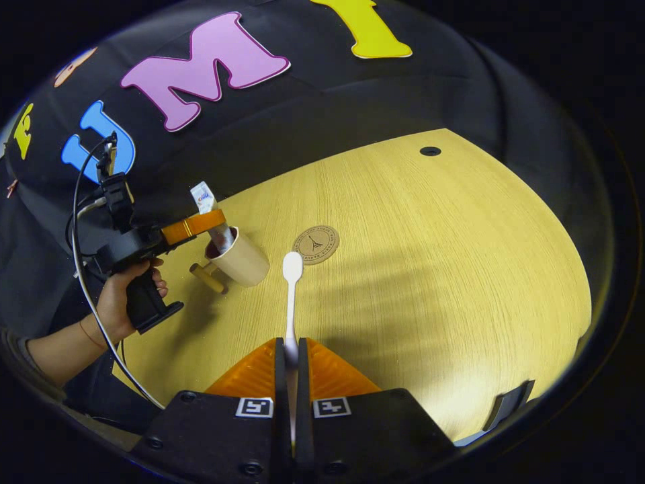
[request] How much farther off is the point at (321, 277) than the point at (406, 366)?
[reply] 13.6cm
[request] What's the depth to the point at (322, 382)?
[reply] 8.1cm
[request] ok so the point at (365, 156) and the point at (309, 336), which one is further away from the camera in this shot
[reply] The point at (365, 156)
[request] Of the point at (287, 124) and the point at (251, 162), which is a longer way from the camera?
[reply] The point at (251, 162)
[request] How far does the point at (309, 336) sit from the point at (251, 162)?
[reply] 53.4cm
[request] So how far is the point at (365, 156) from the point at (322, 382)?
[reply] 57.4cm
